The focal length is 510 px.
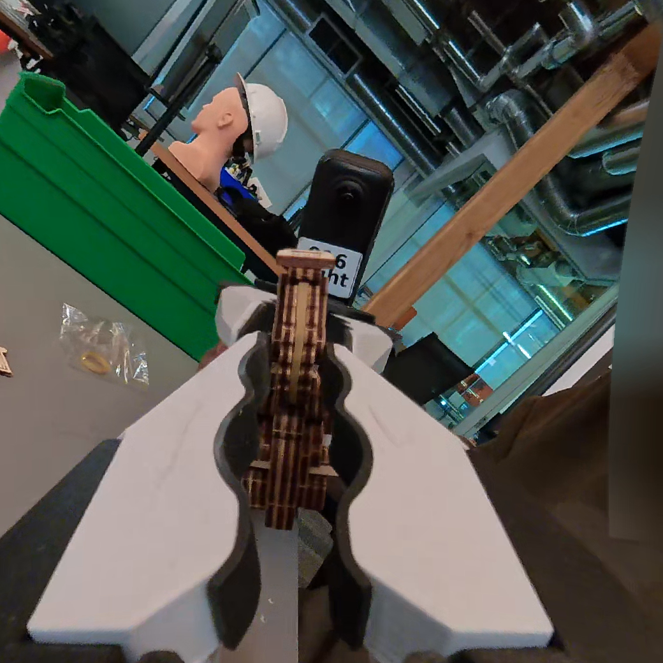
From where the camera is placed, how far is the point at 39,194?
0.434 m

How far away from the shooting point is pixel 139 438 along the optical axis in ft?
0.300

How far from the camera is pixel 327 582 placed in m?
0.342

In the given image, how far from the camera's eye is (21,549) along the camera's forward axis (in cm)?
6.8

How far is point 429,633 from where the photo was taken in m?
0.062

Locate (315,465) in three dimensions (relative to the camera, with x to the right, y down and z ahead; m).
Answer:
(-0.005, 0.041, 0.150)

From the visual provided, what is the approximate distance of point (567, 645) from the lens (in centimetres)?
6.0

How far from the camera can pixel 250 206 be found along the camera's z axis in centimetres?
175.6

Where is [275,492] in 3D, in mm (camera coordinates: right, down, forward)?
(-17, 49, 148)

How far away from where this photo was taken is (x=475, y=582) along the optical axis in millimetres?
67

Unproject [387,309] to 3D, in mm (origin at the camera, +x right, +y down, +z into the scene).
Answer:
(306, -98, 2937)

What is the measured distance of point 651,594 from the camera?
0.726 ft
